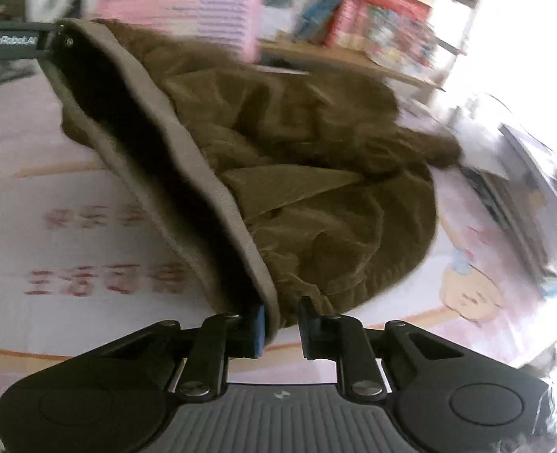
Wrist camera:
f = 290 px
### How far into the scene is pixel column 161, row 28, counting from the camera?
40.7 cm.

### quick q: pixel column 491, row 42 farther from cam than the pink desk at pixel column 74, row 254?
Yes.

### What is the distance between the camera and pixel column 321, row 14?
51.1 cm.

